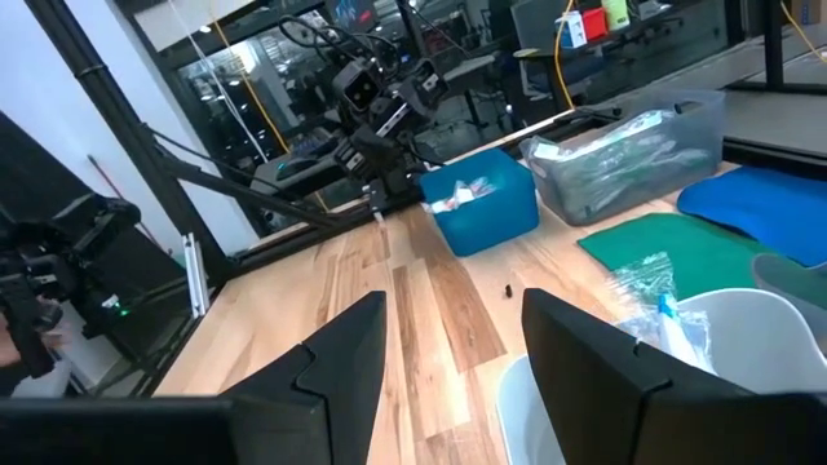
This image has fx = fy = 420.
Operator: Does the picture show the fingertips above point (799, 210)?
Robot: No.
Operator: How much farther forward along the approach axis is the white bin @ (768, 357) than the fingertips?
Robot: About 6.7 centimeters, forward only.
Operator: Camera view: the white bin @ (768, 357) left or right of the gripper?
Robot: Right, no doubt.
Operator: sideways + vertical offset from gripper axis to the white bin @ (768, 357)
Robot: Move 15.4 centimeters to the right and 6.9 centimeters down.
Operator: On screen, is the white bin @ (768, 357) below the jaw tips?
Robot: Yes.
